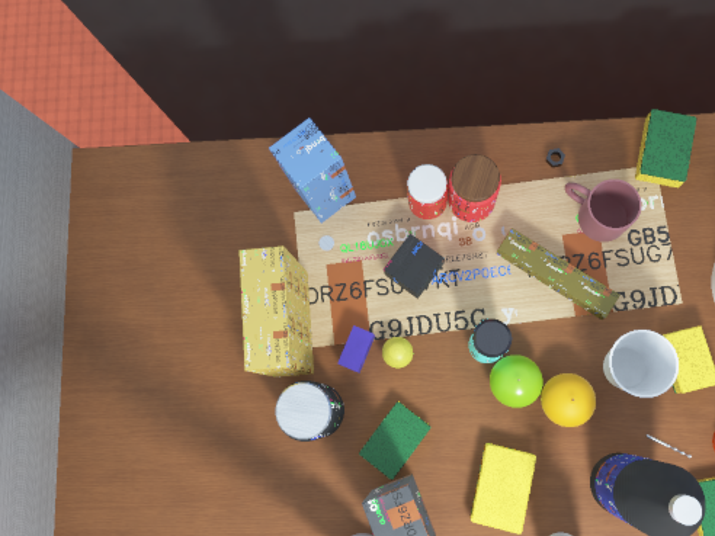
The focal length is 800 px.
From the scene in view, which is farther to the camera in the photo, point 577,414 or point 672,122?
point 672,122

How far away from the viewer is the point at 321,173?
42.13 inches

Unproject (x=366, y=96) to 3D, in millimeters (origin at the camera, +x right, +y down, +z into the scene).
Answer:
(21, -390, 1805)

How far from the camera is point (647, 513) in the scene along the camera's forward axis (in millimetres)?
907

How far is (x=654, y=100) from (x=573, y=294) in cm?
90.5

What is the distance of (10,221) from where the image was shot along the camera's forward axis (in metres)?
1.128

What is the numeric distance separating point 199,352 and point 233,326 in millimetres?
66

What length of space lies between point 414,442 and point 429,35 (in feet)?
2.562

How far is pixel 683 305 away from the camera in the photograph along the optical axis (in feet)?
3.916

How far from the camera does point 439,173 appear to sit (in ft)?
3.772

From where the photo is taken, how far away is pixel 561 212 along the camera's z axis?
1.233 meters

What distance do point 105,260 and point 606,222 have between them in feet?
2.608

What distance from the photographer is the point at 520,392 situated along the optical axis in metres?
1.129

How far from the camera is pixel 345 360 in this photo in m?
1.191

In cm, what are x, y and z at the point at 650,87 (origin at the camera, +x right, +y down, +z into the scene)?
(66.2, -40.7, 179.5)

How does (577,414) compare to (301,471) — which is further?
(301,471)
